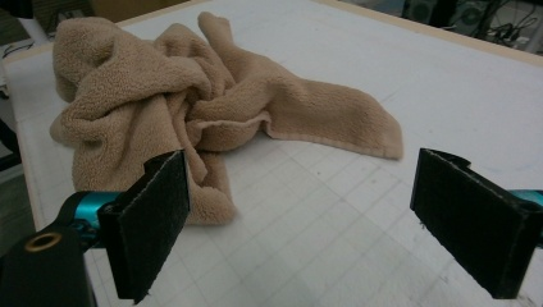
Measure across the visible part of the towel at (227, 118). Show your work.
True size ~ 25.6 cm
Endpoints: (56, 118), (392, 118)
Size in pixels = 392 - 56 = 336 px
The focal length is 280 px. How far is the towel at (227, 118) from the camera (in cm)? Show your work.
Distance from the camera = focal length * true size / size in pixels = 280 * 25.6 / 336 = 21.3 cm
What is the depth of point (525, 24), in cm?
168.3
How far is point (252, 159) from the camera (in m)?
0.250
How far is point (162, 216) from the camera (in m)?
0.080
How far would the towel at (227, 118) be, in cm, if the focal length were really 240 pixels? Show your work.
Distance from the camera = focal length * true size / size in pixels = 240 * 25.6 / 336 = 18.3 cm
